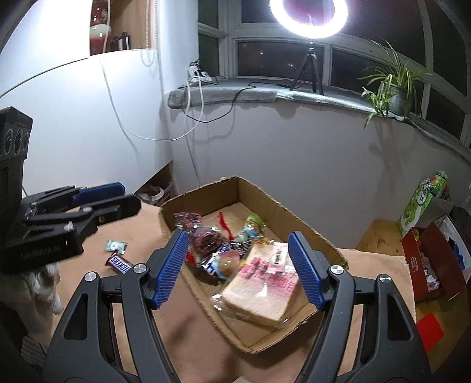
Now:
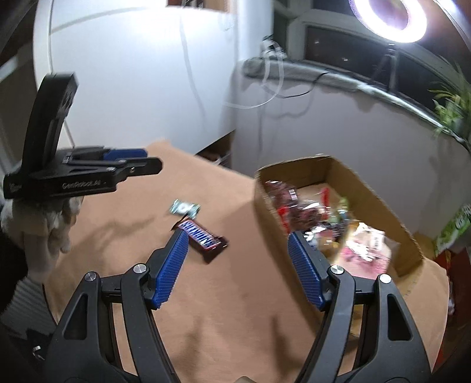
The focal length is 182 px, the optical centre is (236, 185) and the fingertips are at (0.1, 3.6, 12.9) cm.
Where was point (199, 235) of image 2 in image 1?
[124, 266]
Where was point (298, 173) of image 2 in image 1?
[207, 199]
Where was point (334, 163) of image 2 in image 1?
[241, 182]
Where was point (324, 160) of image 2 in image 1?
[230, 182]
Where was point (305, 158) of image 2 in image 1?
[209, 184]
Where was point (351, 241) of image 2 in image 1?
[253, 258]
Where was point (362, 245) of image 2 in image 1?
[263, 261]
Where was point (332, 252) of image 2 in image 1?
[231, 272]
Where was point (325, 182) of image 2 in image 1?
[239, 201]
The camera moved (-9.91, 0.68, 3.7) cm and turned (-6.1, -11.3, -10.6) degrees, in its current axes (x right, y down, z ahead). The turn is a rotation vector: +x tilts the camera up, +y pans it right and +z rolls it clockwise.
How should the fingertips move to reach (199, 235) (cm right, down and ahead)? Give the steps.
Same point in image 1: (124, 266)
Lens distortion: too large to triangulate
Depth by eye ≈ 23.1 cm
Right of the camera ≈ -4.9 cm
Down from the camera ≈ 6.5 cm
From the fingertips = (right, down, depth) - fingertips = (-4.9, 6.5, 23.1) - (0.1, 3.6, 12.9) = (-5.0, 2.9, 10.2) cm
Between the fingers? no
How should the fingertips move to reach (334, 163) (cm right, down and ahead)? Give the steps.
Same point in image 1: (241, 182)
Lens distortion: too large to triangulate
Depth by eye ≈ 30.0 cm
Right of the camera ≈ 18.0 cm
Down from the camera ≈ -4.2 cm
From the fingertips = (right, down, depth) - fingertips = (18.0, -4.2, 30.0) - (0.1, 3.6, 12.9) = (17.9, -7.8, 17.1) cm
Between the fingers? no
